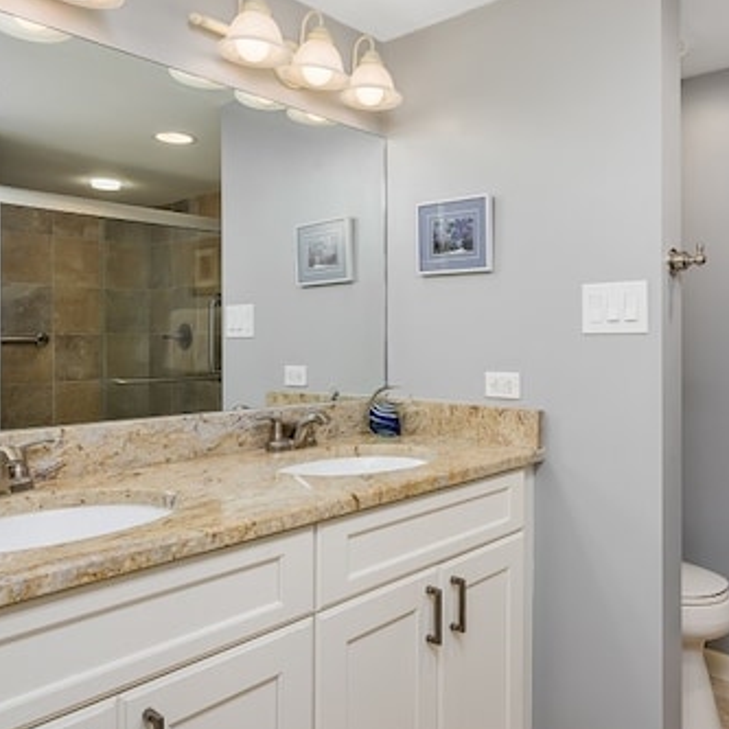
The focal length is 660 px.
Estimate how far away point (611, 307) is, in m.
1.701
